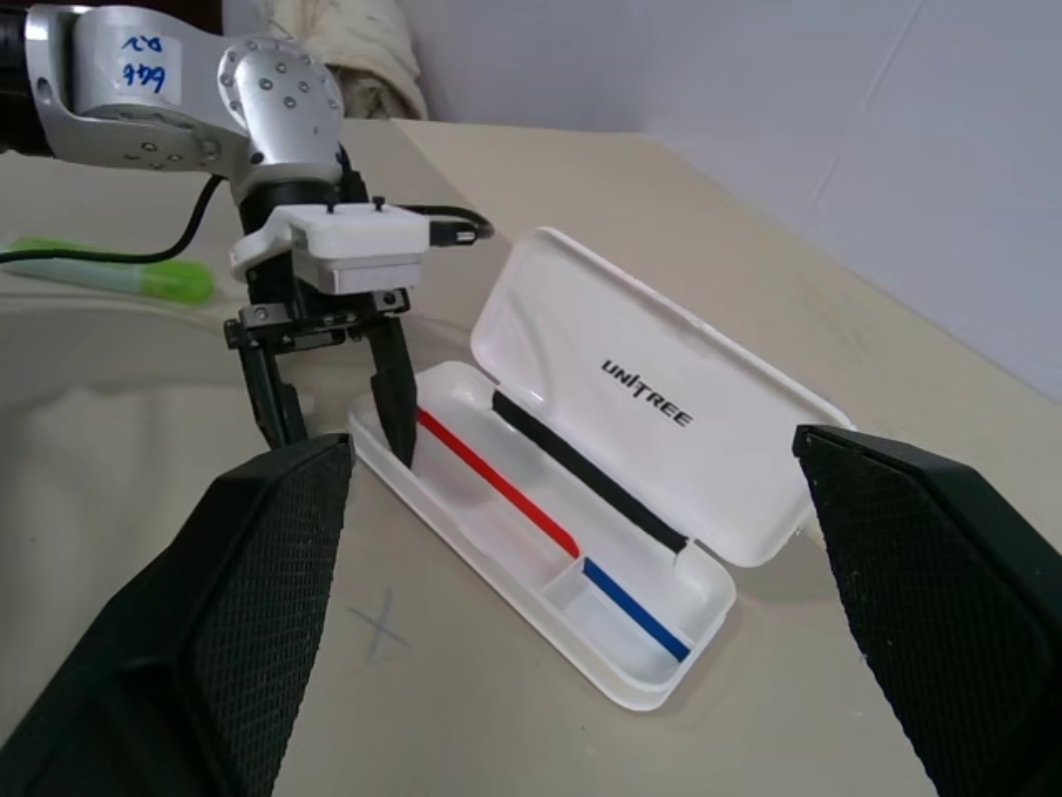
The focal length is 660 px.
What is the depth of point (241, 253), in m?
0.279
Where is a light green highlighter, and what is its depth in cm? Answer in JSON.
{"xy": [175, 281], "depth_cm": 39.2}
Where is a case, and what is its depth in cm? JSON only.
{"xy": [614, 447], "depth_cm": 34.5}
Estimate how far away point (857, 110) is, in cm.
67.2
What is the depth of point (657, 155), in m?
0.837
